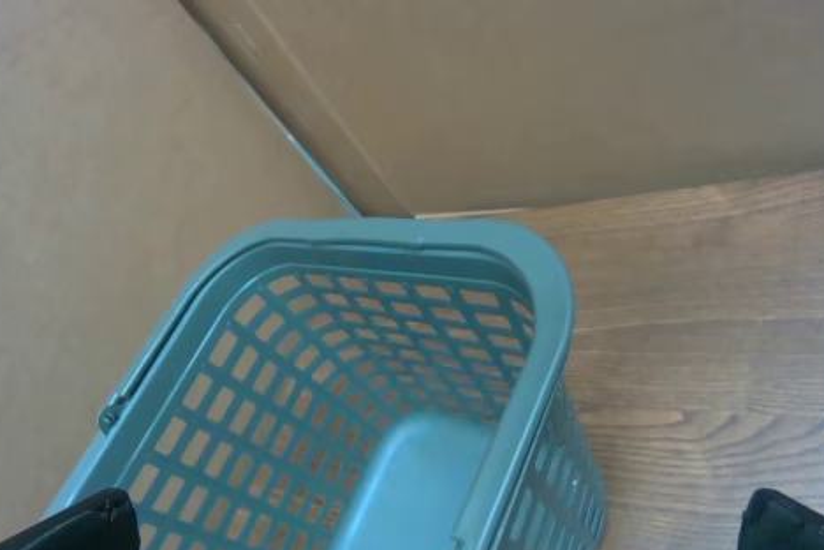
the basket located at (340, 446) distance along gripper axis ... 13.8 in
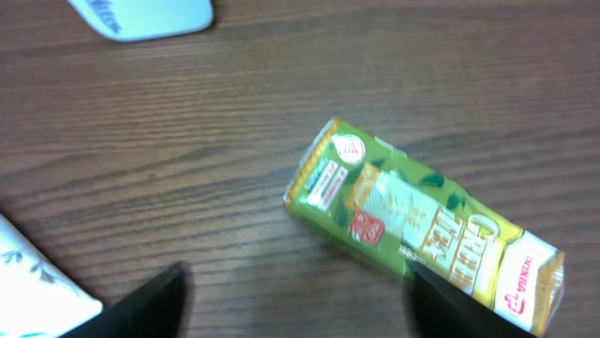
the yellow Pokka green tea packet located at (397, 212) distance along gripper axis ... 2.1 in
